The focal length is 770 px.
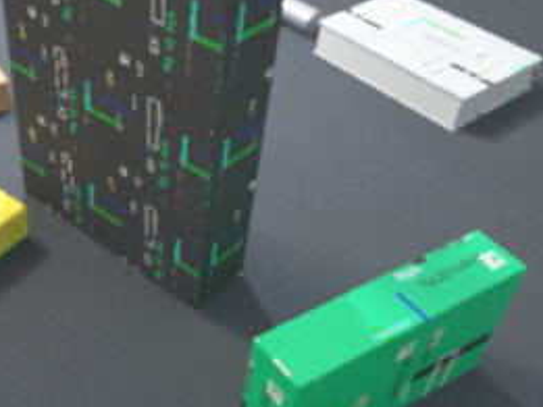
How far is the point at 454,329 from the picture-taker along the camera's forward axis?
47.6 cm

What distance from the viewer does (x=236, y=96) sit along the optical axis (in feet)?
1.480

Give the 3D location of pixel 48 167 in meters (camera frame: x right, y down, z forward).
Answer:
(-0.170, -0.029, 0.577)

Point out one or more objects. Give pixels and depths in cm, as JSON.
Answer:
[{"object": "book", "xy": [427, 59], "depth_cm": 78.7}, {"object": "box", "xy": [373, 351], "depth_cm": 42.3}]

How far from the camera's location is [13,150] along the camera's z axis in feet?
2.170

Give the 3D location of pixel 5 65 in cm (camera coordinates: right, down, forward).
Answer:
(-27.0, -14.3, 76.6)

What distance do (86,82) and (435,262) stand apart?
9.63 inches

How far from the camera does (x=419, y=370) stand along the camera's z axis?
1.587 feet

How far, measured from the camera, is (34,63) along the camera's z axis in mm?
524

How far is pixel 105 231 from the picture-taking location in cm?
57.1

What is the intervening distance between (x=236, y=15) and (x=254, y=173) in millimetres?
132

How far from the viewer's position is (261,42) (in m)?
0.446

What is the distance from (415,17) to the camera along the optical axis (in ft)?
2.791
